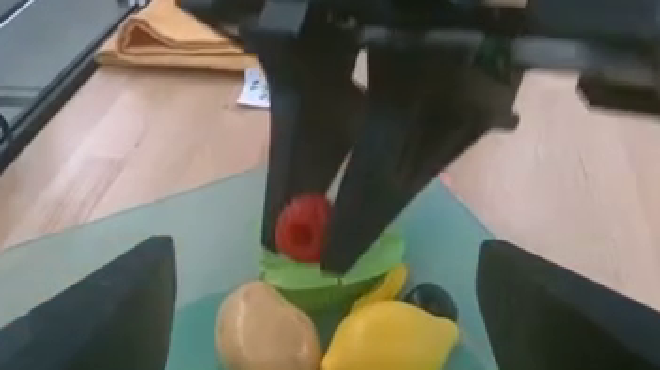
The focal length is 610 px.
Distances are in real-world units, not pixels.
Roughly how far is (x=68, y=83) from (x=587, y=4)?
452 mm

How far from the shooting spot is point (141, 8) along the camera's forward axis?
2.069 feet

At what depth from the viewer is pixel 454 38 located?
0.182 meters

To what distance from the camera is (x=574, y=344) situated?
82mm

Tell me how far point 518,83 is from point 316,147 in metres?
0.071

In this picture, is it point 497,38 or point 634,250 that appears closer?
point 497,38

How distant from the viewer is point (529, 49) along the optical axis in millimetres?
178

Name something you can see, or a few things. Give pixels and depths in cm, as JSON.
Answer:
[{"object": "lemon", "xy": [384, 354], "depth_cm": 25.2}]

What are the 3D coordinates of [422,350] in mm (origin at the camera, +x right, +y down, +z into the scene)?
(37, 68, 255)

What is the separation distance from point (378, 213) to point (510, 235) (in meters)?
0.177

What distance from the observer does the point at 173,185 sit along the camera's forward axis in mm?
400

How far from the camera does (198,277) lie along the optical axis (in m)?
0.335

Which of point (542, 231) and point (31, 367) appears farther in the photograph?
point (542, 231)

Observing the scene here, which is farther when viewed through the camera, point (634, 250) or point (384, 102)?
point (634, 250)

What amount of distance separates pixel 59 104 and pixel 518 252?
47.0cm

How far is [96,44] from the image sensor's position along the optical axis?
0.558 metres

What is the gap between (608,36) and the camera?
15.8 cm

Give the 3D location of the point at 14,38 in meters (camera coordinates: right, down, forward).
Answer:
(-1.339, -0.621, 2.433)
